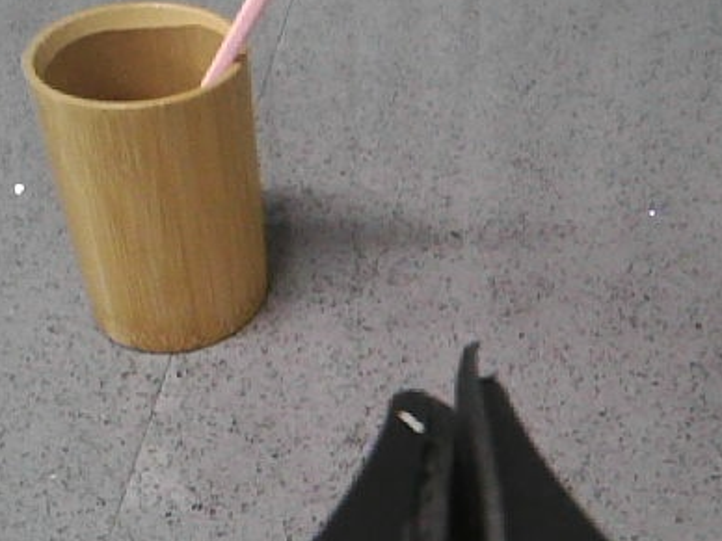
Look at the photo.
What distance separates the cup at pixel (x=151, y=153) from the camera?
336 mm

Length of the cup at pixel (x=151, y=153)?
149 mm

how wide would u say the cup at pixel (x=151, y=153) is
78 mm

